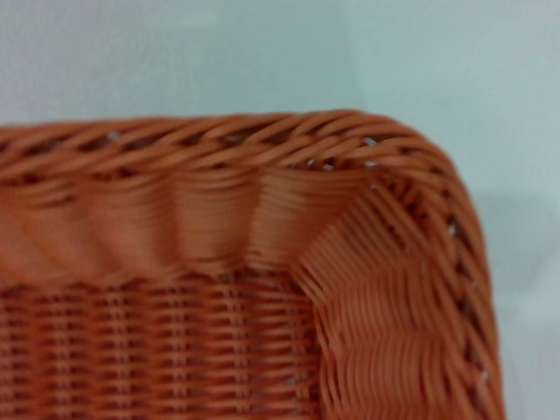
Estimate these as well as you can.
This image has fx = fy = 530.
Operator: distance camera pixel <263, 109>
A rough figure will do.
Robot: 10 in
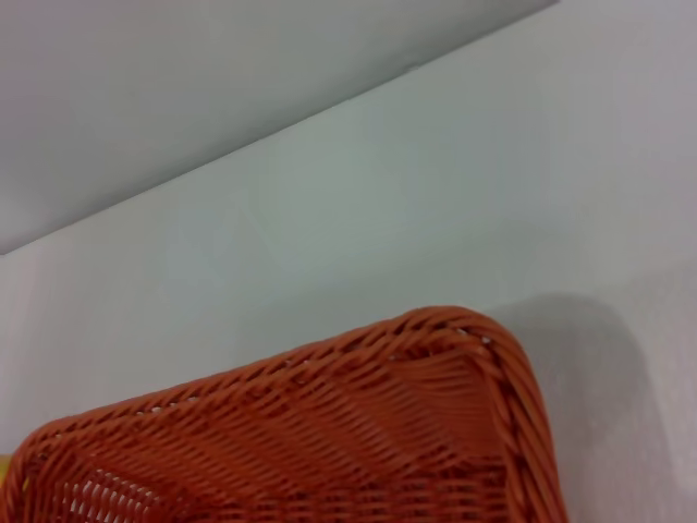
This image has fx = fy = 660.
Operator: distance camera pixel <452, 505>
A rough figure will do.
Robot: 11 in
